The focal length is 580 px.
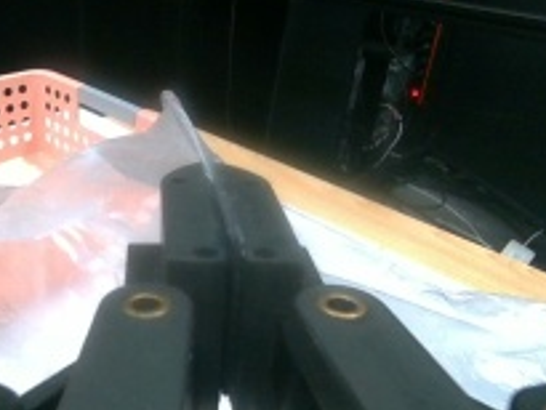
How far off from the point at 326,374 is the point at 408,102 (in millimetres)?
2108

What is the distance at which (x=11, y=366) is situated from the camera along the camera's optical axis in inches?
11.92

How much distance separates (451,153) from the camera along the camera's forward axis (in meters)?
2.084

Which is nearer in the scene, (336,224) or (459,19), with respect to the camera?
(336,224)

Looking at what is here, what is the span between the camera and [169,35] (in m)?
1.468

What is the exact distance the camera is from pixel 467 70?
6.539 ft

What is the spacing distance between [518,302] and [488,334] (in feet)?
0.168

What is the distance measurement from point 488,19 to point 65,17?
855 millimetres

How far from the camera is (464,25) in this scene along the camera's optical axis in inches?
39.46

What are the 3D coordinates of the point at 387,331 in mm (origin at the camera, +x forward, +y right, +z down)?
(71, 13, 15)

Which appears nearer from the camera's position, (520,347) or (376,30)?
(520,347)

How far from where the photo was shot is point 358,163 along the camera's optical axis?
205.2cm

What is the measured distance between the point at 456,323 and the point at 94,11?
1188 mm

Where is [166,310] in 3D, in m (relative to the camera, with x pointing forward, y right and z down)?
(0.070, -0.013, 0.013)

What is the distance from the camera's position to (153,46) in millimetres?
1485

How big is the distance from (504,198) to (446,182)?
221 millimetres

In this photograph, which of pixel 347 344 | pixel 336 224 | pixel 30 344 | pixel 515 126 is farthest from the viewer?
pixel 515 126

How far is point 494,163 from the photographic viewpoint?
193.4 cm

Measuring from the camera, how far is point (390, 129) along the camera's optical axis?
203.0cm

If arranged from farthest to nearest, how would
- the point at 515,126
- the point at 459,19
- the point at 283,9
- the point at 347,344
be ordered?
the point at 515,126
the point at 283,9
the point at 459,19
the point at 347,344

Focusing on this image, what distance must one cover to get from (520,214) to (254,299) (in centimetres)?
192.1

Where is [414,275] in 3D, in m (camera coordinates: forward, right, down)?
(0.432, 0.096, 0.049)

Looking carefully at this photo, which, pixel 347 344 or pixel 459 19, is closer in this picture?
pixel 347 344
